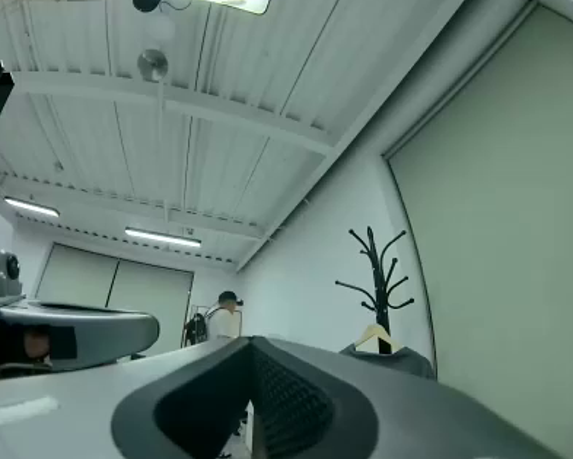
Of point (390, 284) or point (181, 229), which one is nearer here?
point (390, 284)

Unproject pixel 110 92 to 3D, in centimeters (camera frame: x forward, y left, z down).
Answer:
(118.9, 129.4, -104.9)

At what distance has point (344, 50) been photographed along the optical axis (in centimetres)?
127.6

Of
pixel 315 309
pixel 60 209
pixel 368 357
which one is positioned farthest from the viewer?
pixel 60 209

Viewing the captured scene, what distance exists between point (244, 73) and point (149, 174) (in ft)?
5.446

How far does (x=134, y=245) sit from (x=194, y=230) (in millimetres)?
1976

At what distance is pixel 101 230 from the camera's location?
3.651 m

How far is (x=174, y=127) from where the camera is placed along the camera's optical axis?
1.772 m

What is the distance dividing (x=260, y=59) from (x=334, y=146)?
2.980 feet

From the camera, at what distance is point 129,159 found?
2043 millimetres

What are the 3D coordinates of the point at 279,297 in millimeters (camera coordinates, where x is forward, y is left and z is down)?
(2868, 88, 916)

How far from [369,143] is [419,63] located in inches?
27.69

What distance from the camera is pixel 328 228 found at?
209.7 cm

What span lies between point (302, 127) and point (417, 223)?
3.866ft

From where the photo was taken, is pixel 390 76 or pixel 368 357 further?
pixel 390 76

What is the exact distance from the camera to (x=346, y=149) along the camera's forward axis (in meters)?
1.996

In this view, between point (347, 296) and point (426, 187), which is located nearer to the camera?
point (426, 187)

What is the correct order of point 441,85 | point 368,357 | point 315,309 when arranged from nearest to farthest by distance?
point 368,357
point 441,85
point 315,309

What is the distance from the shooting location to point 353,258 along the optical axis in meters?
1.708

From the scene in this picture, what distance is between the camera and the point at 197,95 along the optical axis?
147.7 centimetres

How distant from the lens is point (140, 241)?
162.44 inches

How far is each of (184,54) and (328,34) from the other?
3.318ft

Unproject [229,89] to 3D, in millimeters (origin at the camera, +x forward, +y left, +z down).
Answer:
(1513, 421, -1097)
